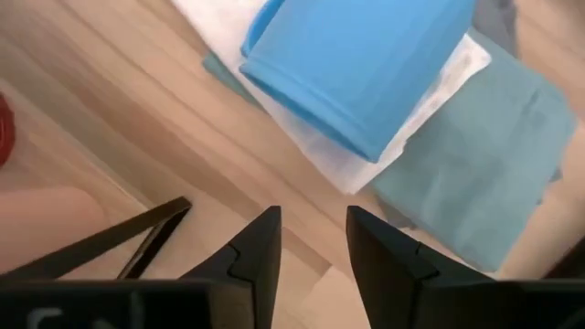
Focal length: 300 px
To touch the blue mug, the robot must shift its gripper zero inches to the right, two inches up and one inch forward.
